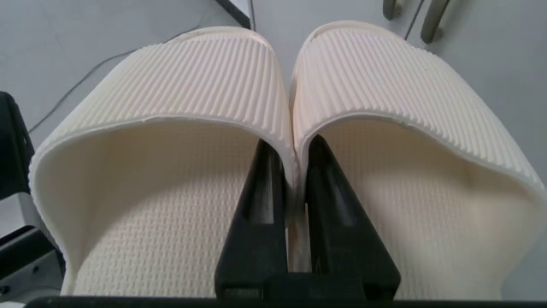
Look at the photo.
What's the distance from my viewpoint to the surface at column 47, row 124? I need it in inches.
36.8
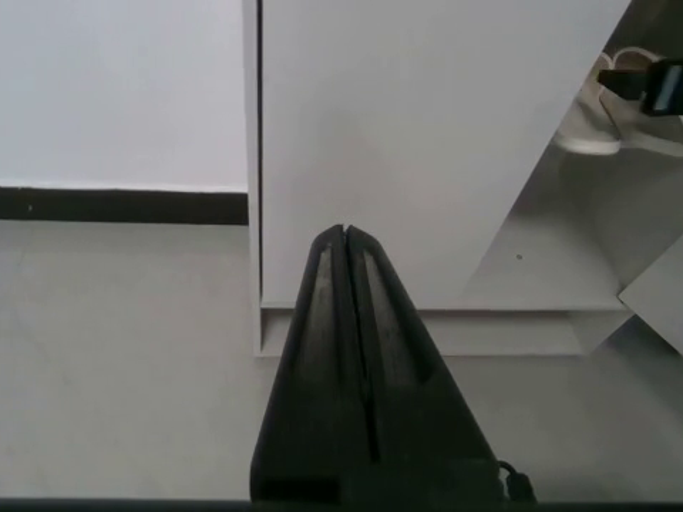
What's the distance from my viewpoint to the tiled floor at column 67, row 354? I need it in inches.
19.7
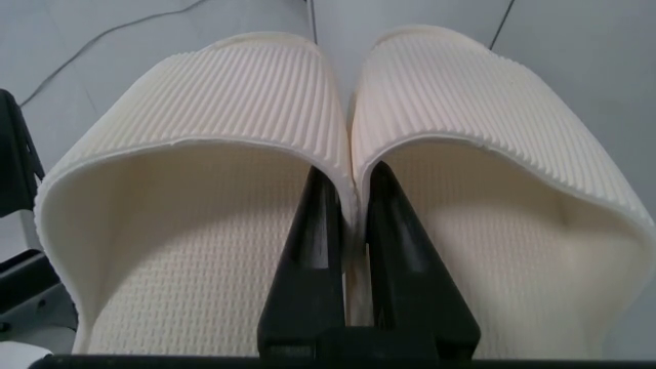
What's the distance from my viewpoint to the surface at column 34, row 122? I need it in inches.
32.4
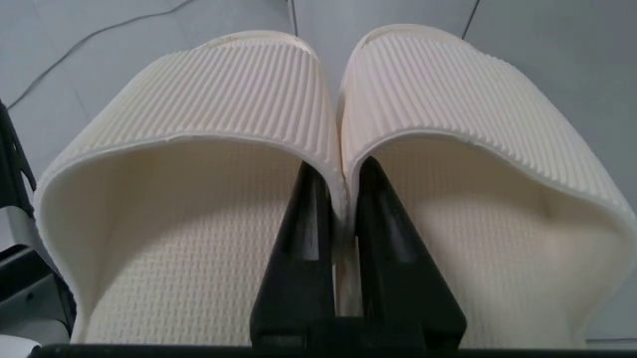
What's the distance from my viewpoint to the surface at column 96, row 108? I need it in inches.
31.7
